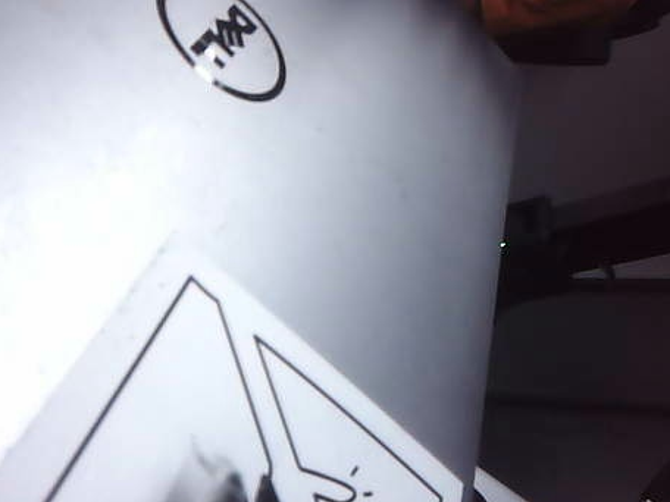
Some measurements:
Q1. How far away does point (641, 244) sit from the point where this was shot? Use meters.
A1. 0.511 meters

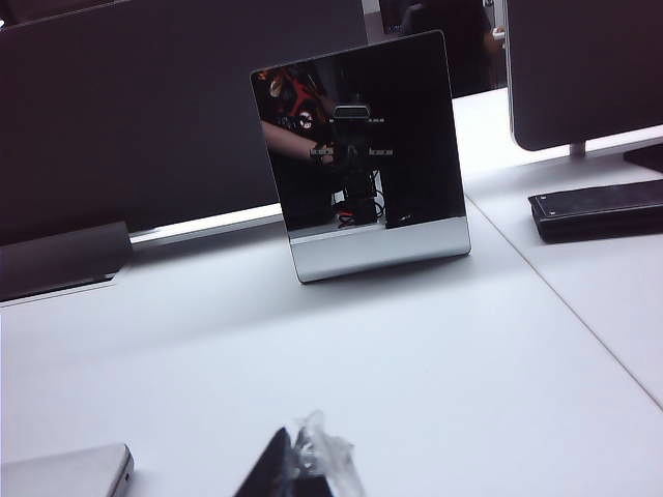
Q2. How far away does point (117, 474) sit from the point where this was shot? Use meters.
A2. 0.312 meters

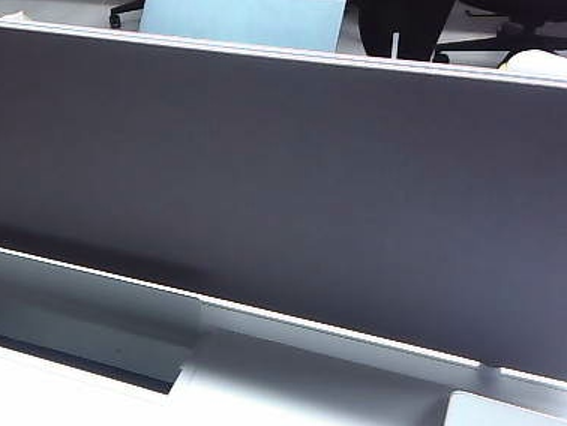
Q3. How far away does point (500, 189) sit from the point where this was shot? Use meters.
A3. 0.619 meters

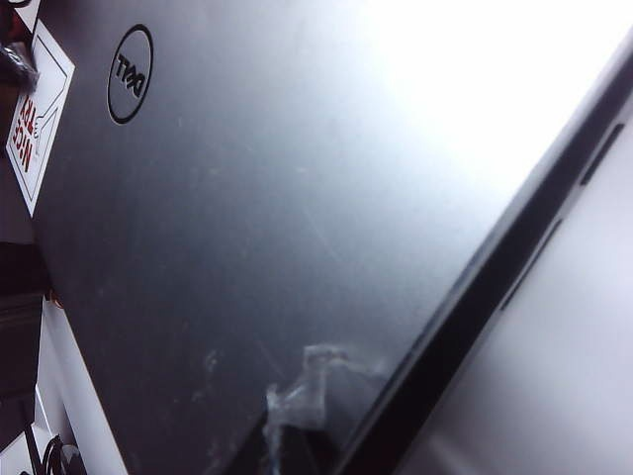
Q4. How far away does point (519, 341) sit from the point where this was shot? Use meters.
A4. 0.125 meters

